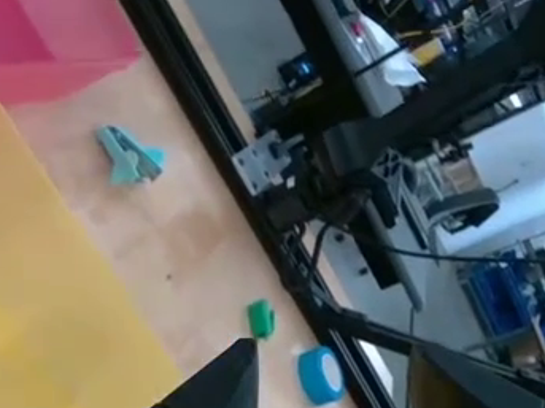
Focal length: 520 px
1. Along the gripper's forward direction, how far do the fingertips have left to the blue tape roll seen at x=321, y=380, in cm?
Approx. 37.5 cm.
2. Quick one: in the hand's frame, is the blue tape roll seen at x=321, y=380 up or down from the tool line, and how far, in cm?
24.4 cm down.
